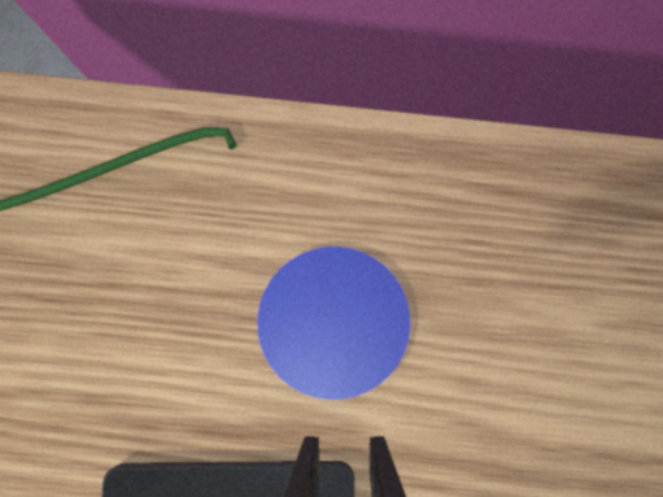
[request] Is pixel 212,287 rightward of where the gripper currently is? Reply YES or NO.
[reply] NO.
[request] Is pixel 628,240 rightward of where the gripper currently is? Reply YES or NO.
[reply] YES.
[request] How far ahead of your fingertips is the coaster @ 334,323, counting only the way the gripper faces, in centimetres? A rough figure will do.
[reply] 10 centimetres.
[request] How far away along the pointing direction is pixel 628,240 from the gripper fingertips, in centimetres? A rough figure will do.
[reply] 13 centimetres.
